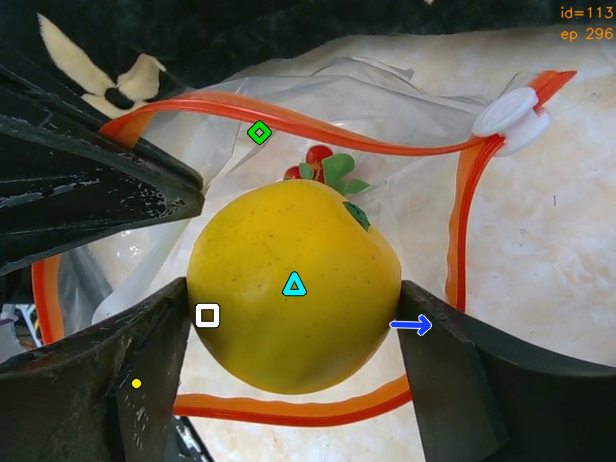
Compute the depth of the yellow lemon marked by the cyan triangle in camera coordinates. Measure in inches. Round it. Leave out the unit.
4
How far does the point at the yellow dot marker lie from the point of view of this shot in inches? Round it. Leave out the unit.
3
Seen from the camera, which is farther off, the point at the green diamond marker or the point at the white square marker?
point at the green diamond marker
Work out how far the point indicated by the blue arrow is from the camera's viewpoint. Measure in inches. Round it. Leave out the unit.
4
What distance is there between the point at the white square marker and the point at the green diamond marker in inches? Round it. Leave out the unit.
12
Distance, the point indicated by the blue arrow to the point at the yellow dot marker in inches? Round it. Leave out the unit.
3
